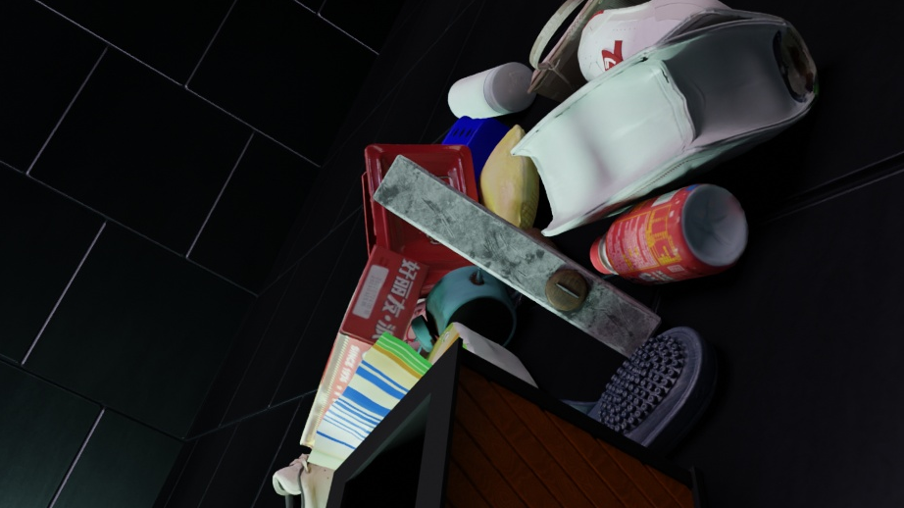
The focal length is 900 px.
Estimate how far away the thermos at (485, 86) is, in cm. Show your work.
Edge pixels: (446, 98), (531, 80)
Physical size across the view ≈ 12.6 cm
Apparent size = √((531 − 446)² + (98 − 80)²) = 87 px
Distance from the camera = focal length × physical size ÷ apparent size = 900 × 12.6 ÷ 87 = 130.3 cm
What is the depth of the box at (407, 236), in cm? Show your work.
Edge pixels: (420, 143), (420, 295)
Physical size across the view ≈ 17.2 cm
Apparent size = 295 − 143 = 152 px
Distance from the camera = focal length × physical size ÷ apparent size = 900 × 17.2 ÷ 152 = 101.8 cm
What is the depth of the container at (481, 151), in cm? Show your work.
Edge pixels: (509, 127), (475, 182)
Physical size across the view ≈ 8.1 cm
Apparent size = √((509 − 475)² + (182 − 127)²) = 65 px
Distance from the camera = focal length × physical size ÷ apparent size = 900 × 8.1 ÷ 65 = 112.2 cm
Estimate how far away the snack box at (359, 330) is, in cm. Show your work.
Edge pixels: (391, 250), (309, 447)
Physical size across the view ≈ 21.8 cm
Apparent size = √((391 − 309)² + (447 − 250)²) = 213 px
Distance from the camera = focal length × physical size ÷ apparent size = 900 × 21.8 ÷ 213 = 92.1 cm
